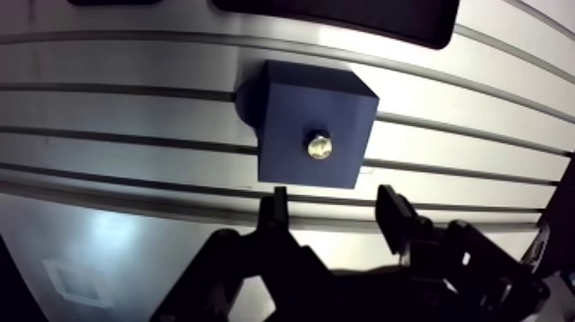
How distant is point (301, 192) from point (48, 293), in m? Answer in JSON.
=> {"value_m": 0.428}
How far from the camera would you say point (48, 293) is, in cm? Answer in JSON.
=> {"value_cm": 39.8}
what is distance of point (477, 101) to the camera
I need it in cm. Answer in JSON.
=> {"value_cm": 28.5}
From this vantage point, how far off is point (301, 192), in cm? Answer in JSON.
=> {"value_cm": 33.0}
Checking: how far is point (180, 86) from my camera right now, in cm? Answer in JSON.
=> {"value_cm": 26.7}
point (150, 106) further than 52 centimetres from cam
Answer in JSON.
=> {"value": false}
